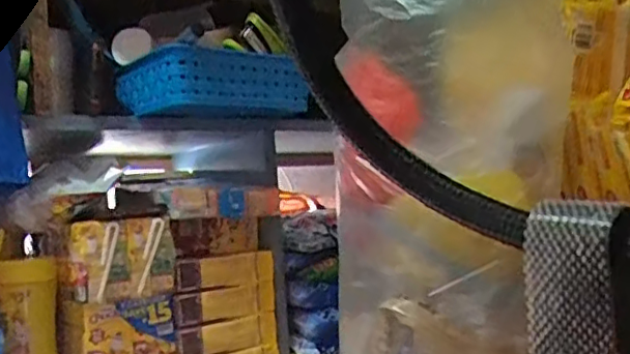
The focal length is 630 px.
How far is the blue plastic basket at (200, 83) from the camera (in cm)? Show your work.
Opposite edges: (114, 82), (306, 82)
True span ≈ 23.1 cm
Span in pixels = 306 − 114 = 192 px
Distance = focal length × true span ÷ span in pixels = 630 × 23.1 ÷ 192 = 75.8 cm
